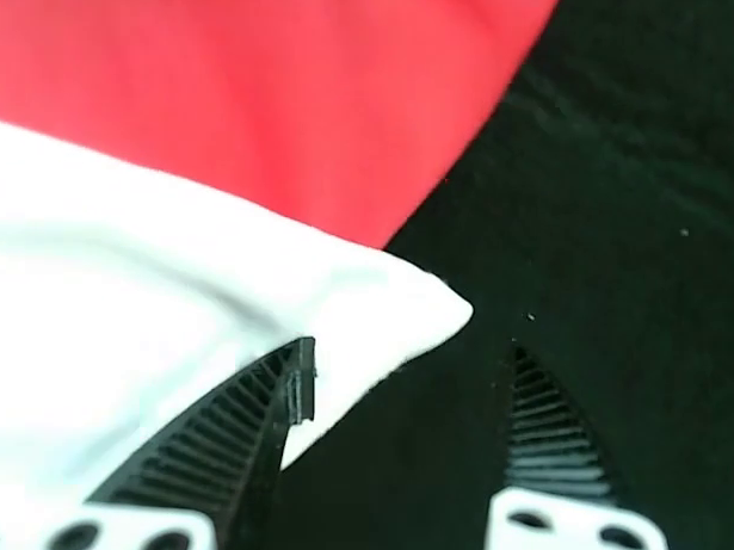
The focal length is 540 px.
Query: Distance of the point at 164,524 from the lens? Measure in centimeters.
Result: Roughly 7.2 cm.
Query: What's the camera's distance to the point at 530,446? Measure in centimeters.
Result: Roughly 9.1 cm.
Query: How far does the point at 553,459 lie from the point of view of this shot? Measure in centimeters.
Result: Roughly 8.8 cm.
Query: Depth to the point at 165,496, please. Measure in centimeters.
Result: Roughly 8.1 cm.
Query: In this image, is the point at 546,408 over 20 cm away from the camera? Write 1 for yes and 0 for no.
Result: 0
